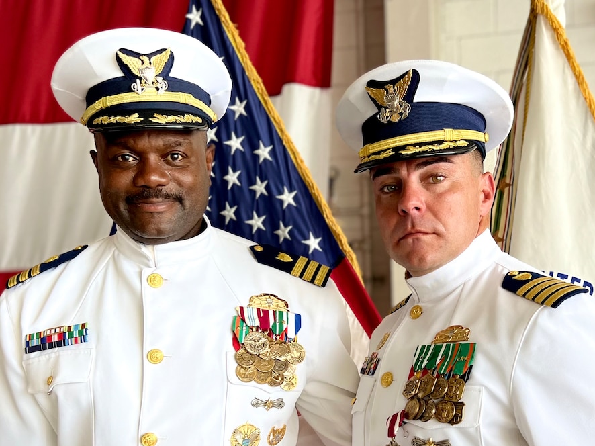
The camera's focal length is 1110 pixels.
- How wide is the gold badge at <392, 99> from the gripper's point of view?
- 0.07 m
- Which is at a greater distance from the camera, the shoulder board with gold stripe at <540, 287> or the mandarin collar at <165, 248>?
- the mandarin collar
